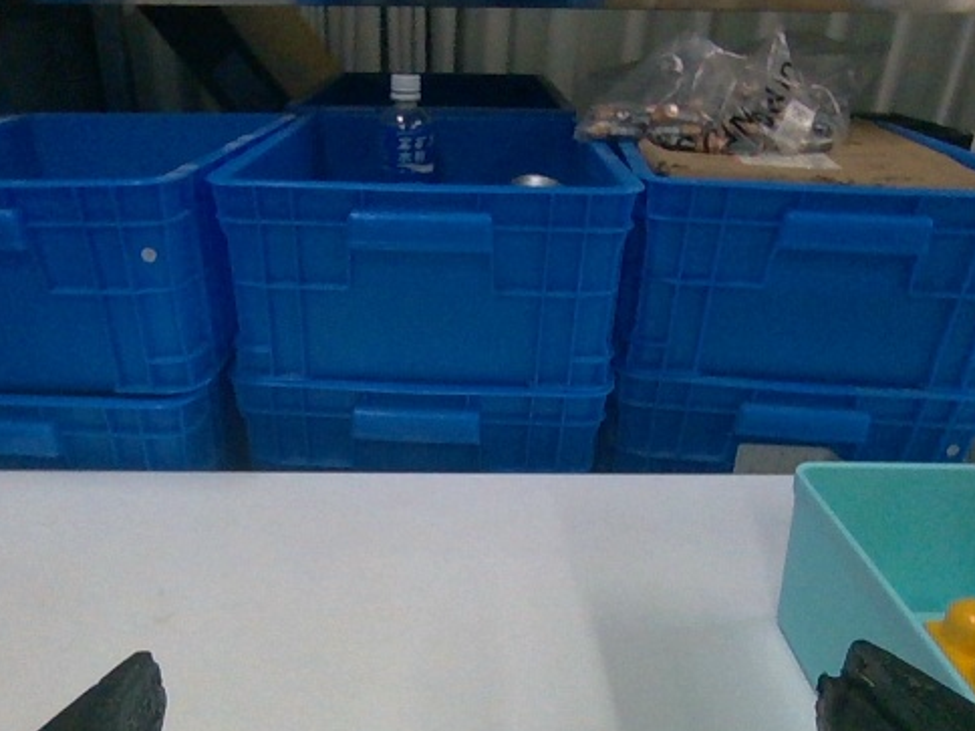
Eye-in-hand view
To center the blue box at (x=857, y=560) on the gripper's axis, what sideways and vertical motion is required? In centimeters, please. 18.8 centimeters right, 15.2 centimeters down.
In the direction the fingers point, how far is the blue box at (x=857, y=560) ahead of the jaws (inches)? 8.9 inches.
